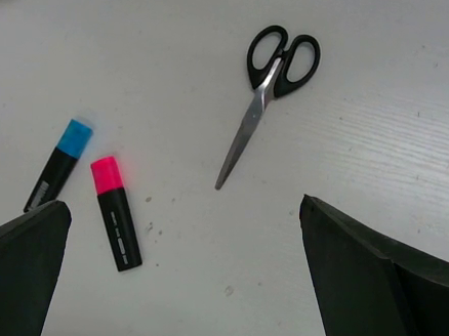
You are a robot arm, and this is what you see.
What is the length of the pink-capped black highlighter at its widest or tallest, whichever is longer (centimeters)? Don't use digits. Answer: Ten centimetres
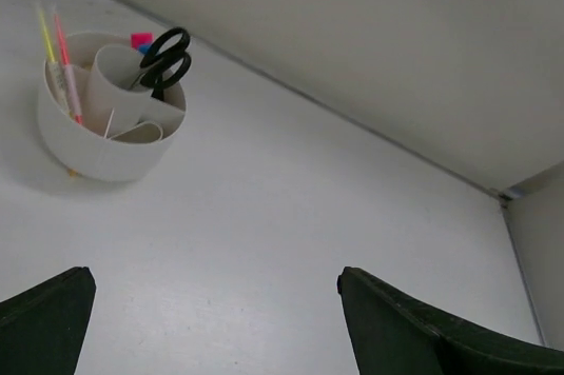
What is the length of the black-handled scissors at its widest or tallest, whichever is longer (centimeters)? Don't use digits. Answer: Six centimetres
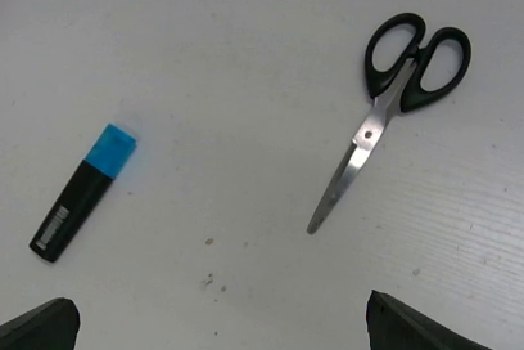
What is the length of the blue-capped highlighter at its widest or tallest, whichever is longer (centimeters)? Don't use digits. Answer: Ten centimetres
